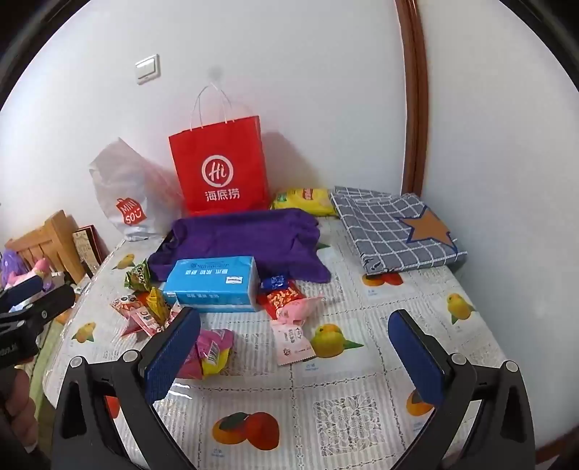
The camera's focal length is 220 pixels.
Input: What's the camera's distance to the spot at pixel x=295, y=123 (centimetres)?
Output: Roughly 56.6 cm
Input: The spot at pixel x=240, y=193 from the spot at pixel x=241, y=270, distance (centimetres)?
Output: Roughly 26.5 cm
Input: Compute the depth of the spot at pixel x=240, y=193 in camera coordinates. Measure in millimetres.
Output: Roughly 544 mm
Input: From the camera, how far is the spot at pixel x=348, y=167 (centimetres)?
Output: Roughly 64.5 cm
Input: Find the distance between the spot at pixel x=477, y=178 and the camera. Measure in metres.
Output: Roughly 0.353 m
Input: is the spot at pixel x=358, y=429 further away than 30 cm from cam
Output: No
